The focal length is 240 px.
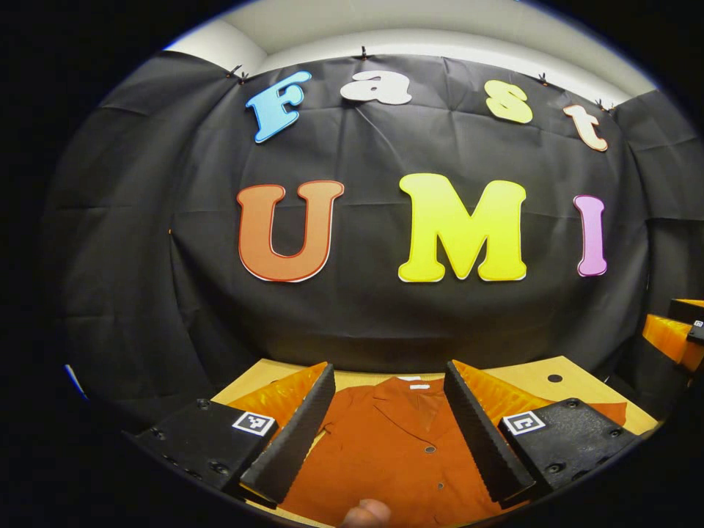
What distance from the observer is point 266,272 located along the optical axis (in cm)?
62.6

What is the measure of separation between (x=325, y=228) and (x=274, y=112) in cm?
52.2

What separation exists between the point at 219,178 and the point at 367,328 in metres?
0.695

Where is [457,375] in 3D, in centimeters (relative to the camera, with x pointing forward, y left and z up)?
(11.2, -5.9, -7.5)

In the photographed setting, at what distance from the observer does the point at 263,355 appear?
2.488 ft

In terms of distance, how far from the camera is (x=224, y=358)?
2.382 ft

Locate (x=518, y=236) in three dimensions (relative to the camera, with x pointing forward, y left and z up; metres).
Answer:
(0.491, -0.424, 0.085)

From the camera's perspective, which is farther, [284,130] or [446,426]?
[284,130]

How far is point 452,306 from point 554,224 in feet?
1.351

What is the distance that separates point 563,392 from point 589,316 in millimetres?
344

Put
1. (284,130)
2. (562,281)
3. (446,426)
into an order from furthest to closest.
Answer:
(284,130), (562,281), (446,426)

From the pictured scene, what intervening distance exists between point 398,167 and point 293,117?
16.15 inches

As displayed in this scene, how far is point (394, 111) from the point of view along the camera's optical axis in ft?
1.808

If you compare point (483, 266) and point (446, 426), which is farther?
point (483, 266)

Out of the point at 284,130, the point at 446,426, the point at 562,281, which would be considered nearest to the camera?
the point at 446,426

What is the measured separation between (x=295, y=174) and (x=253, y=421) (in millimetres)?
663

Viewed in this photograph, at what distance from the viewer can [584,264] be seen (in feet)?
1.491

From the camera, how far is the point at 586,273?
1.493ft

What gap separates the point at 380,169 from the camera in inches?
22.10

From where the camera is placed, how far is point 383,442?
1.113 ft

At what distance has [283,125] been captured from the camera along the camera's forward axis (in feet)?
2.008

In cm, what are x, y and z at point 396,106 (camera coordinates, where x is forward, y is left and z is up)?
(55.1, -10.5, 54.2)

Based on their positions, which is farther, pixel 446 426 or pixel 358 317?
pixel 358 317
